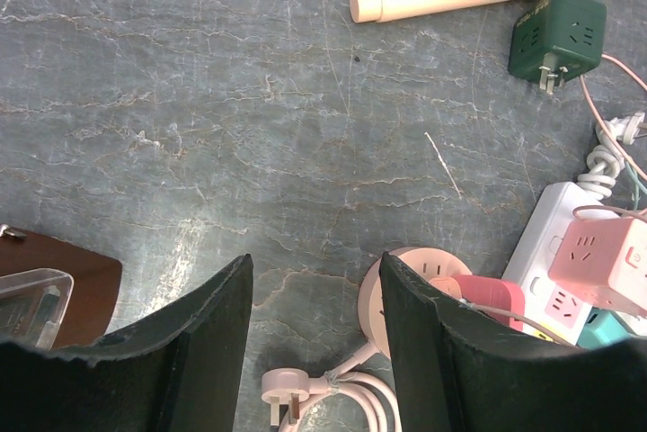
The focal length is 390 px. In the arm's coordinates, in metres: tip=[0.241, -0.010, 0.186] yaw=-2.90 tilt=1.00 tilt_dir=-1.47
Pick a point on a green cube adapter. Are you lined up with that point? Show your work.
Green cube adapter: at (558, 31)
Where the gripper would land if it went straight down: (273, 261)
Offset right in the picture ≈ 0.232 m
Offset up in the picture ≈ 0.193 m
Picture right, in the arm's axes = (cos(yaw), sin(yaw)) = (cos(-2.90), sin(-2.90)) = (-0.971, -0.239)
Picture up, in the arm's axes = (-sin(yaw), cos(yaw)) = (0.239, -0.971)
Move = offset right × picture right + offset up × picture up = 0.232 × (-0.971, -0.239) + 0.193 × (0.239, -0.971) = (-0.179, -0.243) m
New position = tip + move = (0.241, -0.010) + (-0.179, -0.243) = (0.062, -0.253) m
Distance to move = √((-0.179)² + (-0.243)²) = 0.302 m
Lined up (within 0.02 m)? 0.302 ≥ 0.02, so no
